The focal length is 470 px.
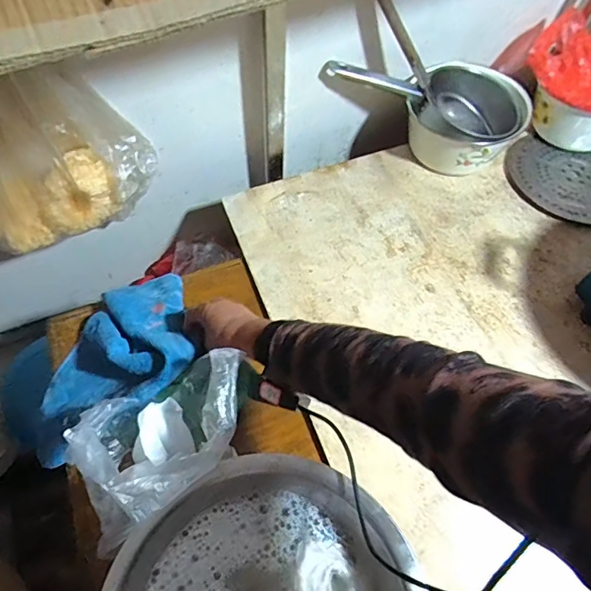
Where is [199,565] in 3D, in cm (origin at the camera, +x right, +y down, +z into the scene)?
(-10.8, 30.3, 52.4)

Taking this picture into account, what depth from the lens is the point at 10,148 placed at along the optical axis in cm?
62.3

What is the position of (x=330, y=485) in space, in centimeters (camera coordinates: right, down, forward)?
(3.9, 21.3, 52.3)

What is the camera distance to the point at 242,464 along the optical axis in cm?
52.3

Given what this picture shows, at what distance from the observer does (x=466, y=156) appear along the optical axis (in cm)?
80.9

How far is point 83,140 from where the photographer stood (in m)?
0.688

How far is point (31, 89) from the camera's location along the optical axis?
22.69 inches

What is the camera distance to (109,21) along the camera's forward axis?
11.22 inches

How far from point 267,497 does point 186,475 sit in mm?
121

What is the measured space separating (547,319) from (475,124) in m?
0.405

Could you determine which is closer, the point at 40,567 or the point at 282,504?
the point at 282,504

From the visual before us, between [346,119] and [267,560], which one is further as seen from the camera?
[346,119]

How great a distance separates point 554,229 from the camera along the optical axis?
80.6 centimetres

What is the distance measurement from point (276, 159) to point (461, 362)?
24.87 inches

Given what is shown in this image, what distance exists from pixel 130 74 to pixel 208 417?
0.504 m

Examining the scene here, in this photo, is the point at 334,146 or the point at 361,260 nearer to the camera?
the point at 361,260

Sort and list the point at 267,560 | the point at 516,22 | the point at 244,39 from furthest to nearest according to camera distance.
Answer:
1. the point at 516,22
2. the point at 244,39
3. the point at 267,560

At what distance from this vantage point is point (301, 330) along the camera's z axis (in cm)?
47.8

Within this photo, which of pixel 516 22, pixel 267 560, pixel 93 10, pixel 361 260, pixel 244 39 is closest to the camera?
pixel 93 10

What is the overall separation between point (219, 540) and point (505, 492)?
381mm

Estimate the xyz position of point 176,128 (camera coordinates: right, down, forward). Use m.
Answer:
(-0.201, -0.282, 0.789)

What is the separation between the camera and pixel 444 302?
0.739 m

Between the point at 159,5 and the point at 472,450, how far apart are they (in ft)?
1.112
